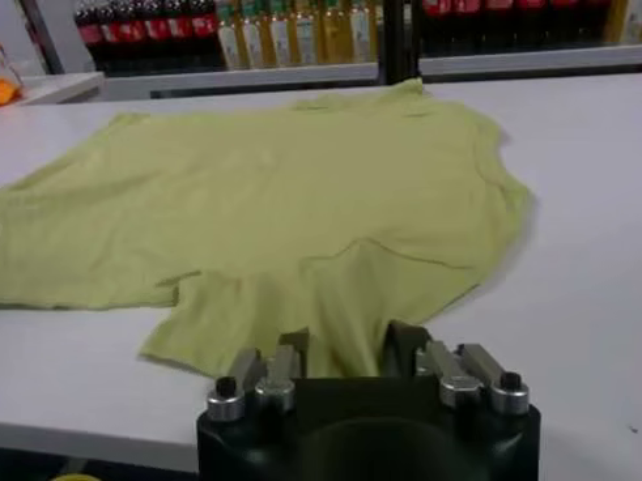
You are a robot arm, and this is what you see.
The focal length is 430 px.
Tell me the distance between the camera and point (473, 35). Report lengths in metres. Use a full sentence.
Answer:
Measured from the camera, point (473, 35) is 1.051 m away.
Can you tell me which is farther away, point (453, 162) or point (198, 68)? Use a full sentence.
Answer:
For point (453, 162) versus point (198, 68), the deeper object is point (198, 68).
What's the distance from my viewpoint to point (234, 29), in metres? Use a full sentence.
Answer:
Point (234, 29) appears at a camera distance of 1.171 m.
Judging from the image, how far is point (234, 29) from point (453, 162), in metres? Use a full sentence.
Answer:
distance from point (234, 29) to point (453, 162) is roughly 0.977 m
Point (386, 88) or point (558, 394), which one's closer? Use a full sentence.
Answer:
Between point (558, 394) and point (386, 88), the one closer to the camera is point (558, 394).
